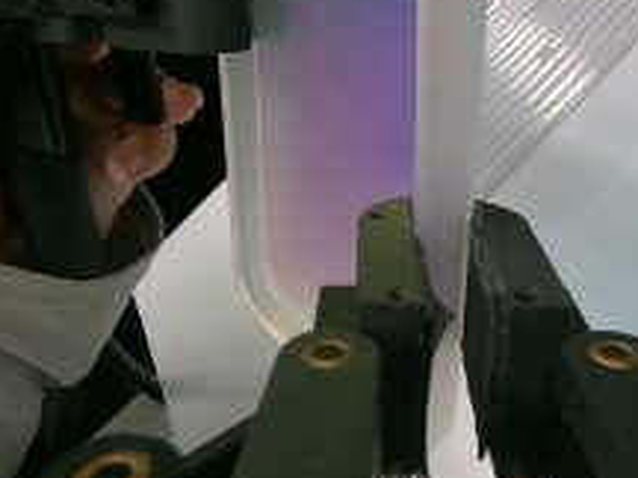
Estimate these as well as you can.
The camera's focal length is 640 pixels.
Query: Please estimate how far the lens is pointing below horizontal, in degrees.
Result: 31
